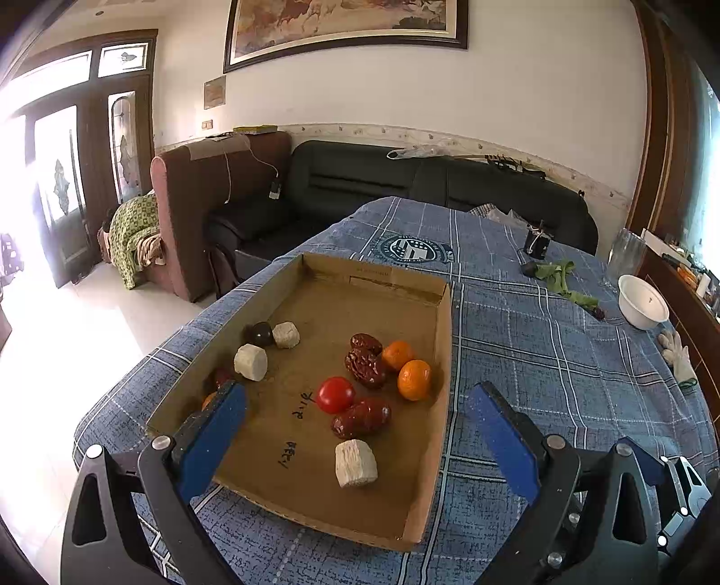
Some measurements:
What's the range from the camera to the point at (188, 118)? approximately 191.4 centimetres
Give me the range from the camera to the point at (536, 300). approximately 38.4 centimetres
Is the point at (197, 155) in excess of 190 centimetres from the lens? no
